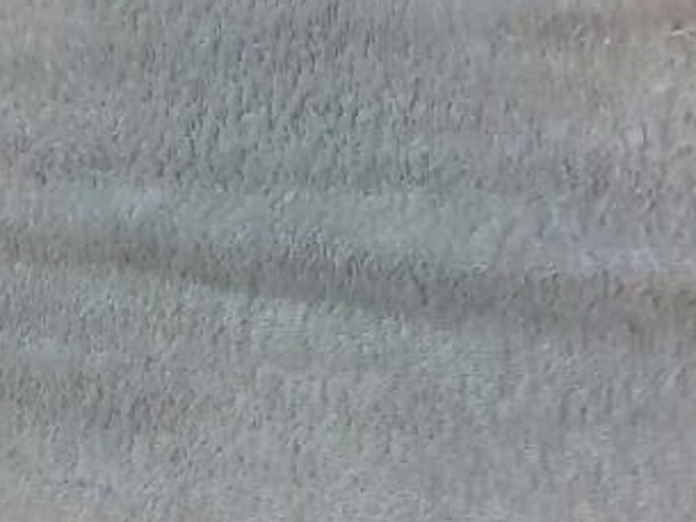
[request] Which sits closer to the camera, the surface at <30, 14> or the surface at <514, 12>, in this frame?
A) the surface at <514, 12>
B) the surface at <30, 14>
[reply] A
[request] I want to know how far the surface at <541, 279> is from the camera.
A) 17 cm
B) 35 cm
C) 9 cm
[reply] B
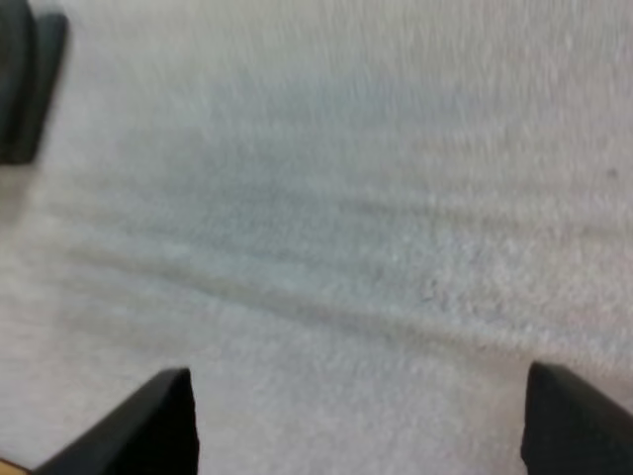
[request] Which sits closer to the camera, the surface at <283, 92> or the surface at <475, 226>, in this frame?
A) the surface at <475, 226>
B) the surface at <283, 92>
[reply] A
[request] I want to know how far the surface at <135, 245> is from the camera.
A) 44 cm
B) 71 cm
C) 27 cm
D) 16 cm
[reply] A
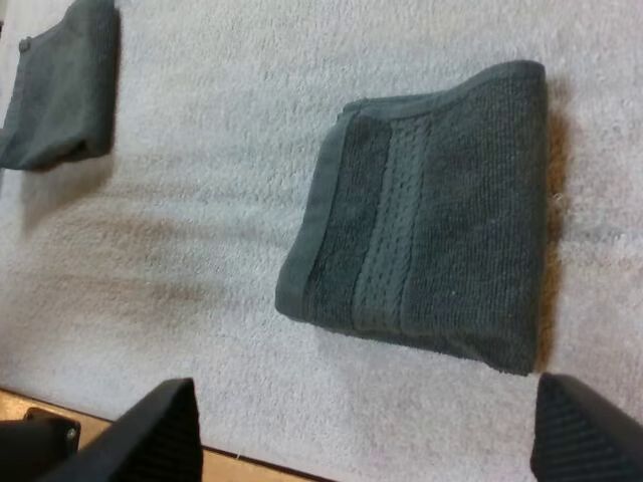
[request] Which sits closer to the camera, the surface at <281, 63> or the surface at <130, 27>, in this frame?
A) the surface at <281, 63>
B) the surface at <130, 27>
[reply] A
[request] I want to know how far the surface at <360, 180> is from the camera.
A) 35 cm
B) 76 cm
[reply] A
